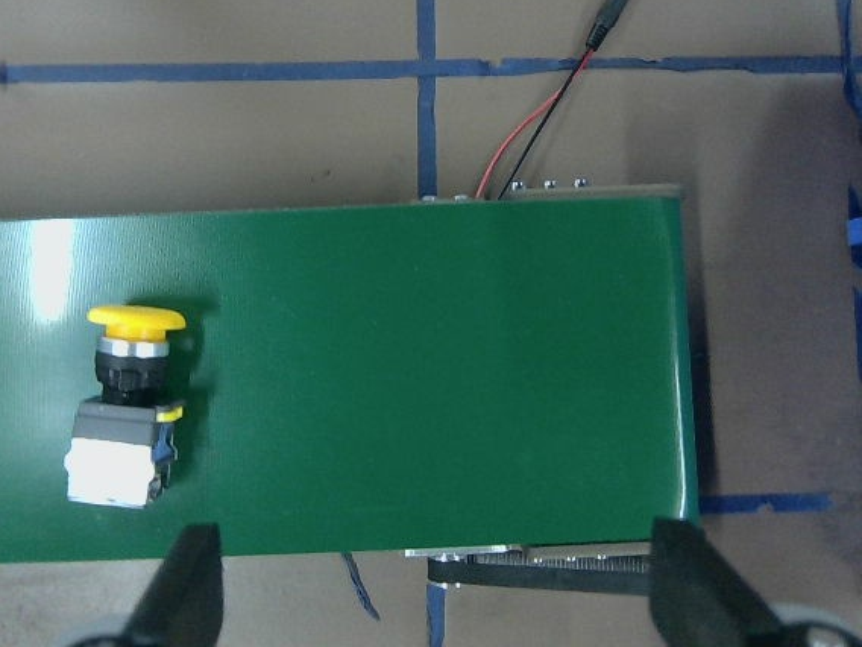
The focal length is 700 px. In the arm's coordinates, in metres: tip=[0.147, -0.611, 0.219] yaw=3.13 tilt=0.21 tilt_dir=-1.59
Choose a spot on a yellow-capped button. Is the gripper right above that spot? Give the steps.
Yellow-capped button: at (128, 321)
Going straight down, the gripper lands at: (408, 455)
Offset right in the image ≈ -0.119 m
Offset up in the image ≈ 0.061 m
Image right, in the arm's axes = (cos(yaw), sin(yaw)) = (cos(3.13), sin(3.13)) = (-1.000, 0.012)
Image up, in the arm's axes = (-sin(yaw), cos(yaw)) = (-0.012, -1.000)
Move = offset right × image right + offset up × image up = -0.119 × (-1.000, 0.012) + 0.061 × (-0.012, -1.000) = (0.118, -0.062) m
Target = tip + move = (0.147, -0.611) + (0.118, -0.062) = (0.265, -0.673) m
Length of the move = √(0.118² + (-0.062)²) = 0.133 m
Lined up (within 0.02 m)? 0.133 ≥ 0.02, so no
